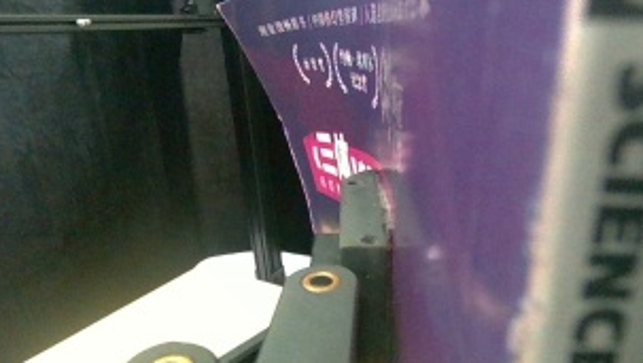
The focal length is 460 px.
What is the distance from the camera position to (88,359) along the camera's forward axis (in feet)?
1.895

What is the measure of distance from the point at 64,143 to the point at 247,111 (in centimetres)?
55.6

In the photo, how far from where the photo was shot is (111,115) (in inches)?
53.69

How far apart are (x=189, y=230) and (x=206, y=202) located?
4.60 inches

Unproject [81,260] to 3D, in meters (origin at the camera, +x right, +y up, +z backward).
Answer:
(-0.666, -0.220, -1.340)

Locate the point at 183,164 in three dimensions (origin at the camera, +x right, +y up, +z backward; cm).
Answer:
(-45.7, 5.7, -158.7)

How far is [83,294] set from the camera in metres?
1.358

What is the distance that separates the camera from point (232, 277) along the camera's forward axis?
73.9 centimetres

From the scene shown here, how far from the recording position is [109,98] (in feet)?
4.441

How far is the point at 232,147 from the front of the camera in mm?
1684

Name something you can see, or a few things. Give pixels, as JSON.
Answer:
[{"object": "purple cover", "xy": [463, 139]}]

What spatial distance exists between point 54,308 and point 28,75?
2.016ft

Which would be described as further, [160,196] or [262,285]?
[160,196]

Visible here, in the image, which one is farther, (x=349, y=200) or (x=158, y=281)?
(x=158, y=281)

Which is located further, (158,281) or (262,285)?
(158,281)

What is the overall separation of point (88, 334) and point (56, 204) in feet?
2.514

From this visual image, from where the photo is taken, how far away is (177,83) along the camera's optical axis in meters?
1.532

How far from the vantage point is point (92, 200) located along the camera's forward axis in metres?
1.346
